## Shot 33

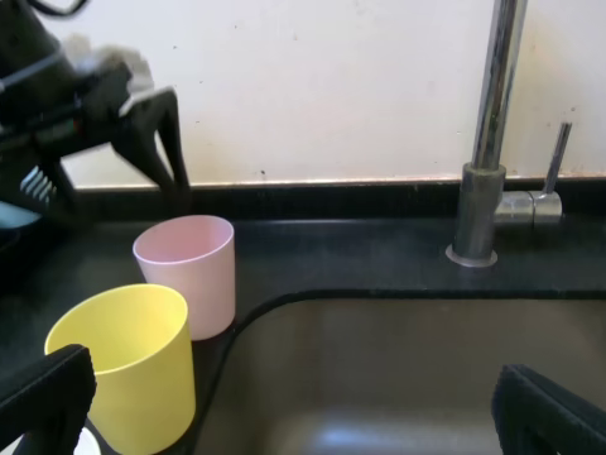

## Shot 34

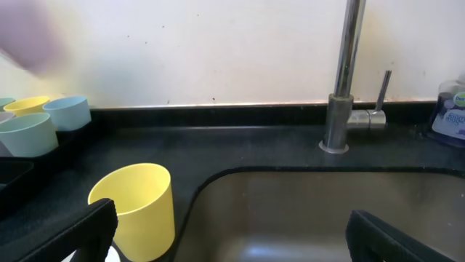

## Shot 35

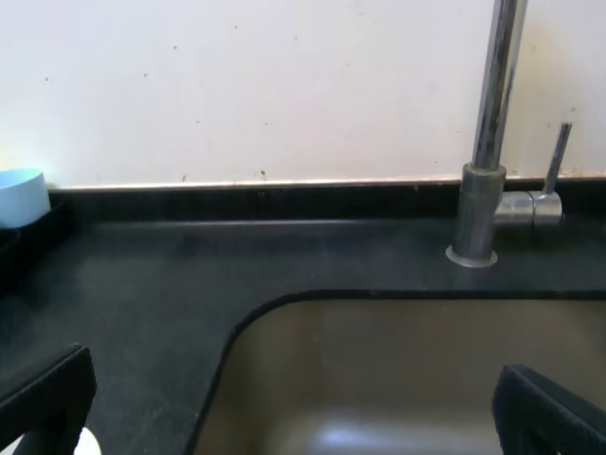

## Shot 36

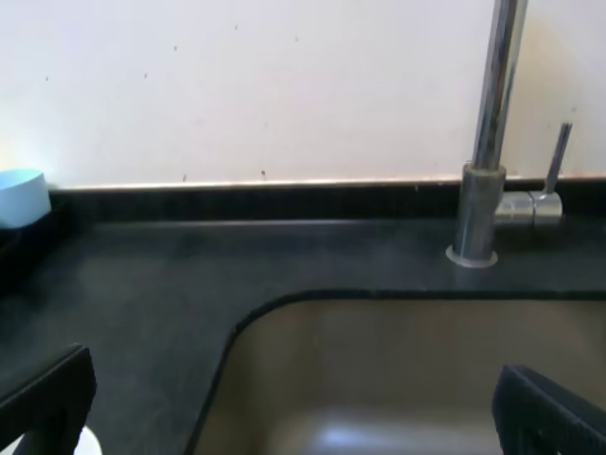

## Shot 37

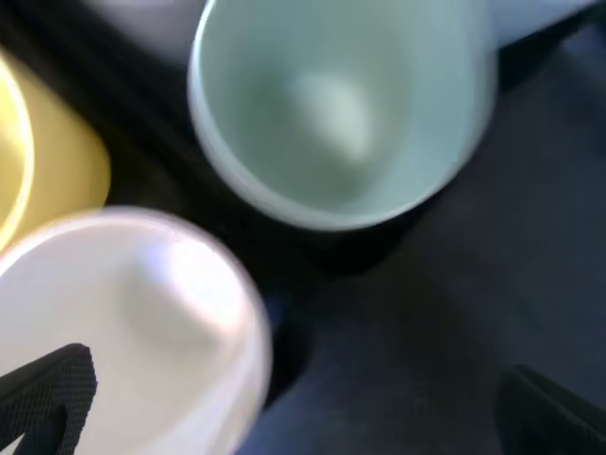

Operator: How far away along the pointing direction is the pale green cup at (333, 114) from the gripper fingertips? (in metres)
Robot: Around 0.121 m.
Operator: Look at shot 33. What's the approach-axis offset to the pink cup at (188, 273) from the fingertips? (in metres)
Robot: Around 0.173 m.
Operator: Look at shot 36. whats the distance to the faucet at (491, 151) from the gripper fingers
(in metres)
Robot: Around 0.334 m.
